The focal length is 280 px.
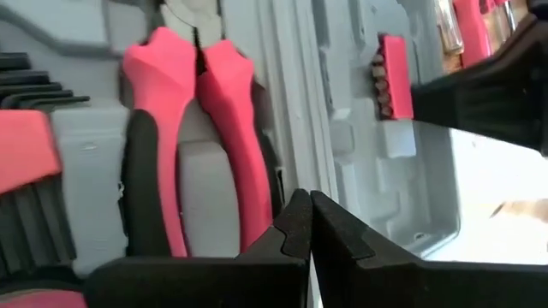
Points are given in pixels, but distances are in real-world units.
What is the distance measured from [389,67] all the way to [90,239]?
0.547 feet

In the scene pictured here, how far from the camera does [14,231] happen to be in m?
0.071

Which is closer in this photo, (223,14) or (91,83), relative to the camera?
(91,83)

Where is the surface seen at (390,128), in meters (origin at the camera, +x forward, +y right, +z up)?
(0.170, 0.070, 0.017)

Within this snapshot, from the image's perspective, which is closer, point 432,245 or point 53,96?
point 53,96

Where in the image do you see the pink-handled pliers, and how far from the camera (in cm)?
(171, 139), 9.3 cm

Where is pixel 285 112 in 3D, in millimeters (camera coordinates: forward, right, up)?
(118, 4, 19)

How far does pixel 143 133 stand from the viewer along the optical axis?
87 millimetres

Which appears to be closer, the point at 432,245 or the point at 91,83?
the point at 91,83

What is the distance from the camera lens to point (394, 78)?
0.545 ft

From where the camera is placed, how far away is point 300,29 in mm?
127

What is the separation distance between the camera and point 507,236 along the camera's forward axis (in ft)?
0.910

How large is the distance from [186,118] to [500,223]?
0.314m

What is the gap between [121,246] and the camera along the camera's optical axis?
8.2cm

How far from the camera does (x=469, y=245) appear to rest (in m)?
0.232

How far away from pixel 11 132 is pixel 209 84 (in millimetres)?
60

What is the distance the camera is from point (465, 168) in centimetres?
23.8

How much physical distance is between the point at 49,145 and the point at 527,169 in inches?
17.14
